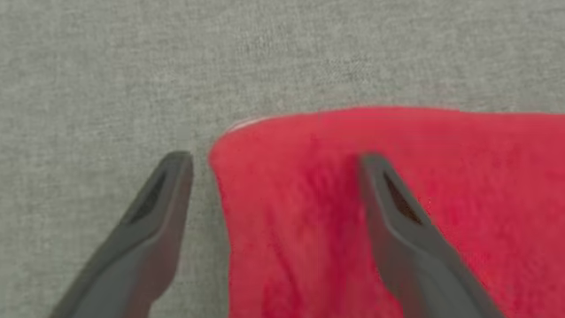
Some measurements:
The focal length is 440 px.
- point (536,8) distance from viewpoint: 141 mm
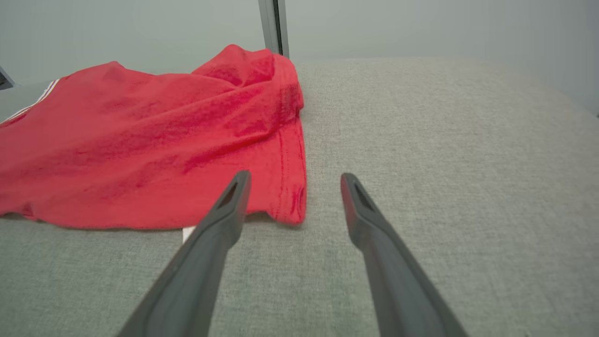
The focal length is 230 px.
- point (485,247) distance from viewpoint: 135 mm
